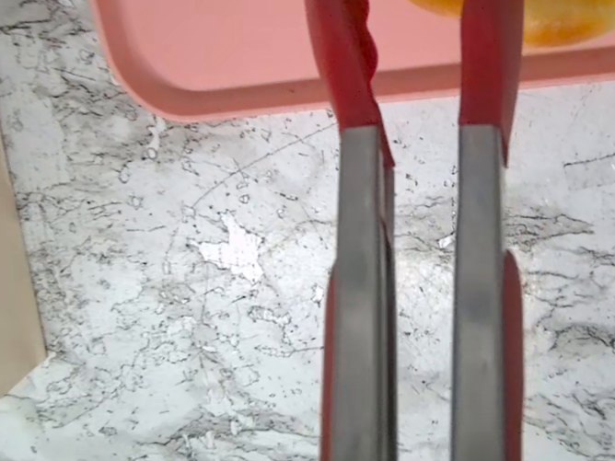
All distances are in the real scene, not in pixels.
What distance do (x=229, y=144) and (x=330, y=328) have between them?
0.215 m

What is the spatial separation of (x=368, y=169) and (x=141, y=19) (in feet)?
0.721

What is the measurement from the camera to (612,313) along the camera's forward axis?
261mm

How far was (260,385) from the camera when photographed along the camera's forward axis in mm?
341

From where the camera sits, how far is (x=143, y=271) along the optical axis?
0.338m

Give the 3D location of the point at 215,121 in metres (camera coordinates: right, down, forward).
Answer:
(-0.039, -0.048, 0.293)

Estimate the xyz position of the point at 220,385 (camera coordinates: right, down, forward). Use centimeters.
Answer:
(-4.2, 7.6, 35.0)

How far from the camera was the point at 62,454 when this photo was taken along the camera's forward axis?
0.408m

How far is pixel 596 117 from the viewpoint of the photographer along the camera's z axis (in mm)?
234

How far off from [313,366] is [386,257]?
24.4 cm

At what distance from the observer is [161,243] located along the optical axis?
327 millimetres

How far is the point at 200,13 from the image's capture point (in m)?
0.272

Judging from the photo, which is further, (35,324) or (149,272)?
(35,324)

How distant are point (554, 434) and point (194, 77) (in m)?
0.233

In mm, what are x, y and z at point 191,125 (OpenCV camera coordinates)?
(-50, -46, 298)

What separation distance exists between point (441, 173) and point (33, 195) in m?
0.207

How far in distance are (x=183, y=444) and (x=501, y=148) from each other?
1.064 ft

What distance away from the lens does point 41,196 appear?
341mm

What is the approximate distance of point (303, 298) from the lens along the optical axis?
1.026 ft
